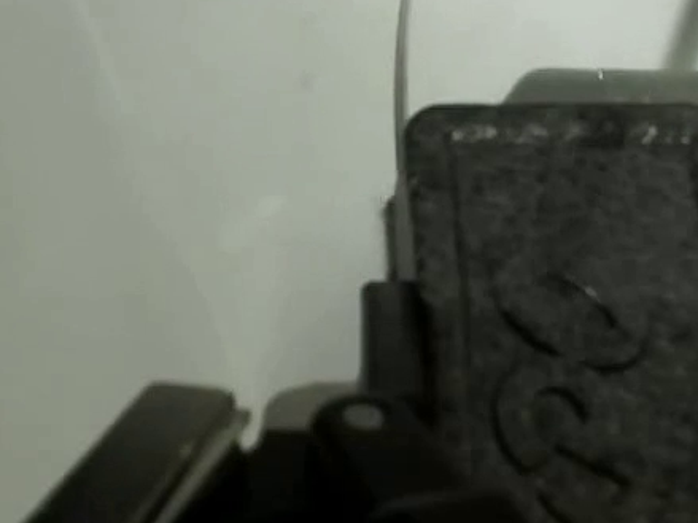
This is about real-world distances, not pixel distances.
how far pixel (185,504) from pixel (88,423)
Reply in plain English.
The straight-line distance between pixel (185,504) and pixel (88,423) is 18.0 cm.

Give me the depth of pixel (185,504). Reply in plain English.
Pixel (185,504) is at a depth of 10.8 cm.

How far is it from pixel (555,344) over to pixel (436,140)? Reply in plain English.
Straight-line distance, pixel (555,344) to pixel (436,140): 3.8 cm.

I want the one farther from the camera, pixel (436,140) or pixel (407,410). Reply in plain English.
Between pixel (436,140) and pixel (407,410), the greater distance from the camera belongs to pixel (436,140).

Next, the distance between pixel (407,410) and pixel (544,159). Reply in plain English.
The segment joining pixel (407,410) and pixel (544,159) has a length of 6.3 cm.

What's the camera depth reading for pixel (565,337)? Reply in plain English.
Pixel (565,337) lies at roughly 15.8 cm from the camera.

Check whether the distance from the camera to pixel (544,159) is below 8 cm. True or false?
false

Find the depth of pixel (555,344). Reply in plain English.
The distance from the camera to pixel (555,344) is 15.7 cm.

